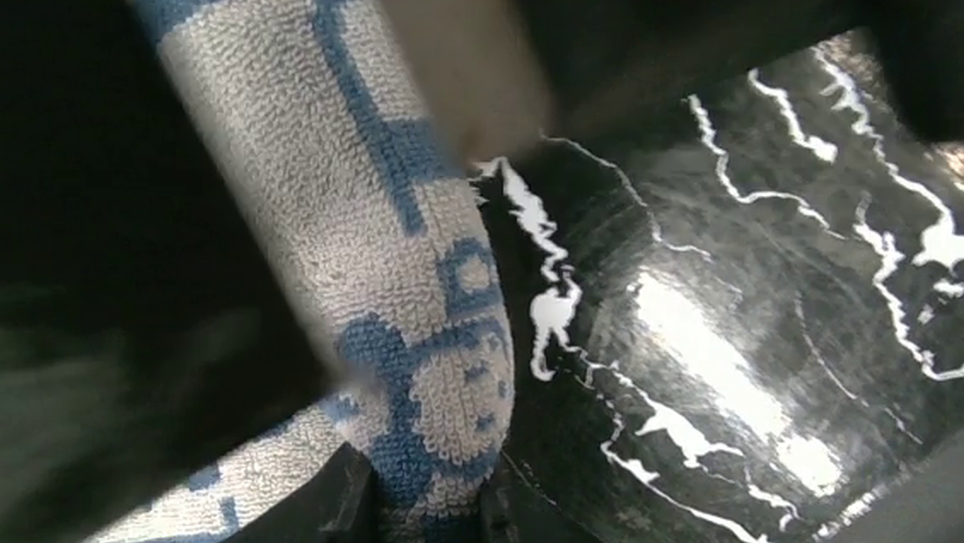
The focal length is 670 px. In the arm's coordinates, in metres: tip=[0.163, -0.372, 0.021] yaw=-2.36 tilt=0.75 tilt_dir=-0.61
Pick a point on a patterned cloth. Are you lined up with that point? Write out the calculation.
Patterned cloth: pixel (277, 52)
Where the gripper would land, going straight down: (429, 452)
Gap right in the image ≈ -0.016 m
Gap up in the image ≈ 0.072 m
Image right, in the arm's axes = (cos(yaw), sin(yaw)) = (cos(-2.36), sin(-2.36)) = (-0.710, -0.704)
Image up, in the arm's axes = (-sin(yaw), cos(yaw)) = (0.704, -0.710)
Move = gap right · image right + gap up · image up = -0.016 · (-0.710, -0.704) + 0.072 · (0.704, -0.710) = (0.062, -0.040) m
New position = tip + move = (0.163, -0.372) + (0.062, -0.040) = (0.225, -0.412) m
Distance to move = √(0.062² + (-0.040)²) = 0.074 m
Lined up (within 0.02 m)? 0.074 ≥ 0.02, so no
